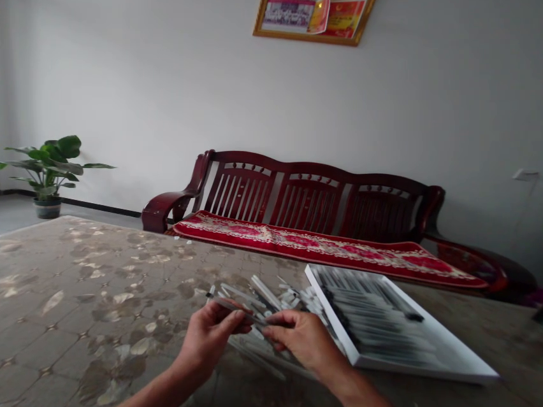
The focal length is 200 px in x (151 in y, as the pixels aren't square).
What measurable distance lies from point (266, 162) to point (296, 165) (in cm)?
22.4

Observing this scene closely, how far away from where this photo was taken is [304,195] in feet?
5.019

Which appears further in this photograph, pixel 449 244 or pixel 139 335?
pixel 449 244

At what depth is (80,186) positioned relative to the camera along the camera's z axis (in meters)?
1.459

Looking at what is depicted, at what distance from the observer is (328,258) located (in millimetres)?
1067

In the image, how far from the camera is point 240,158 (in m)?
1.420

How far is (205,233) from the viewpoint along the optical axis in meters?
1.004

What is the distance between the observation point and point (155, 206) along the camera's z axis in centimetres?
91.1

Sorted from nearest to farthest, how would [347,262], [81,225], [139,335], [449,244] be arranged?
[139,335] → [81,225] → [347,262] → [449,244]

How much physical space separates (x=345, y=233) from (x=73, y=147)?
2.176 m

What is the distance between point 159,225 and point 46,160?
1162mm

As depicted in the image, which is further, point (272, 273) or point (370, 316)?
point (272, 273)

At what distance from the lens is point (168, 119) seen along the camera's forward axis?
70.02 inches

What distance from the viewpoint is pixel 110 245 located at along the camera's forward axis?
1.800ft

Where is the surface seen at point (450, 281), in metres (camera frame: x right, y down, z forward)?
(0.847, 0.496, 1.158)

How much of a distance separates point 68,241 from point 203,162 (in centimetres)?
103.0

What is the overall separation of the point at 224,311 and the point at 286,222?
120.3 cm

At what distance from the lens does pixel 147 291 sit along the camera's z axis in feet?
1.386

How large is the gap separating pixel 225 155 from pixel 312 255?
101.4 centimetres

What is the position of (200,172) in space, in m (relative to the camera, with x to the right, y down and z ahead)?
(-0.526, -0.302, 1.395)

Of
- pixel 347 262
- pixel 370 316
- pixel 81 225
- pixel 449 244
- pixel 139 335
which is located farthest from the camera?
pixel 449 244

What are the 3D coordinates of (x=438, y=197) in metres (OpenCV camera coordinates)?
(1.152, -0.064, 1.615)
